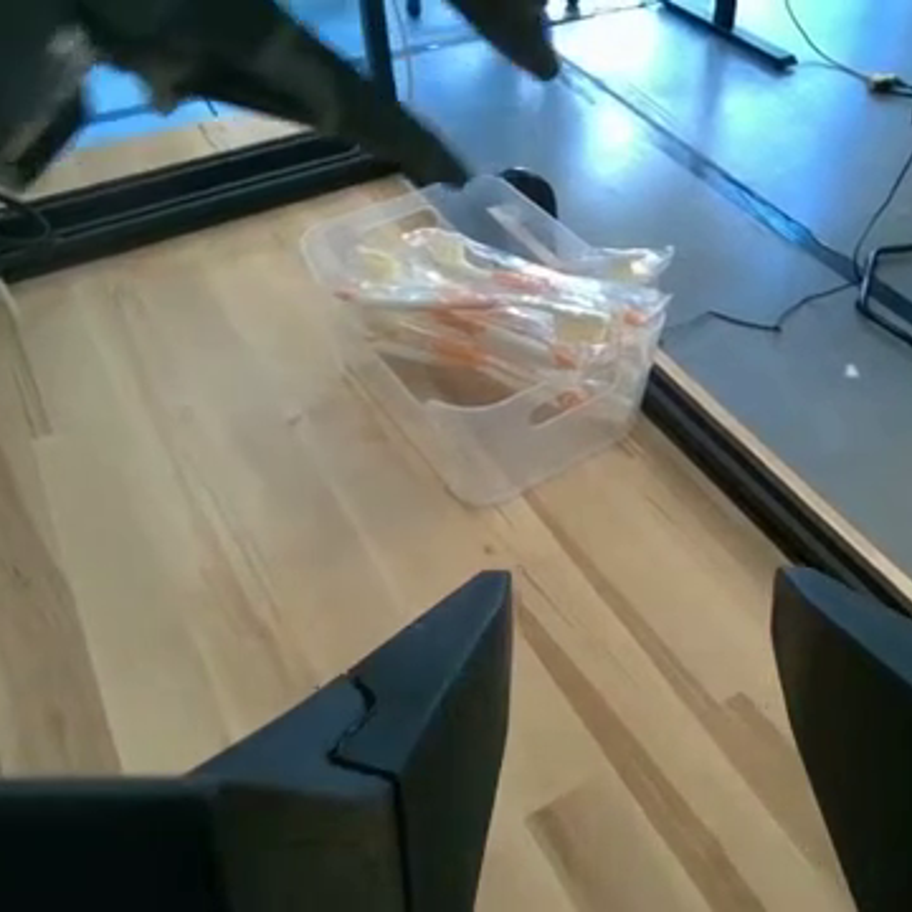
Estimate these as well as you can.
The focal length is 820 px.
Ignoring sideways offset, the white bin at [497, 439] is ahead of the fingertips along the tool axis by 29.2 centimeters.
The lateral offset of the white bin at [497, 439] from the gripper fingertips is 5.1 centimeters to the left.
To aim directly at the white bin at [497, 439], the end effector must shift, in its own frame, down.
